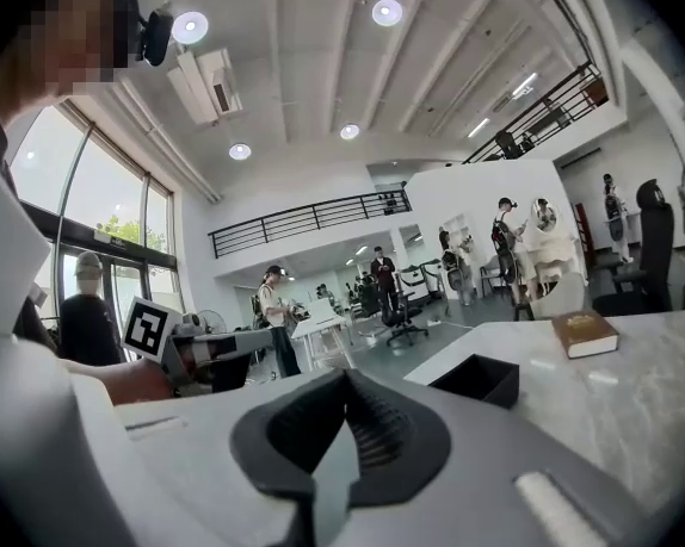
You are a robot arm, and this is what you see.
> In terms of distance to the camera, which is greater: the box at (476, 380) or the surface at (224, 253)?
The surface at (224, 253)
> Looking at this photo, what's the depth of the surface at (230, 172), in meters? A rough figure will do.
Approximately 4.89 meters
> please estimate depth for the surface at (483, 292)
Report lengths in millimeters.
Approximately 3287 millimeters
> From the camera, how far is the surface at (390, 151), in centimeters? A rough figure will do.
Approximately 592 centimeters
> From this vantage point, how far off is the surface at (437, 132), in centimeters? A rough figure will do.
Approximately 602 centimeters
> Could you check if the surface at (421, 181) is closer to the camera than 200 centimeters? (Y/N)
N
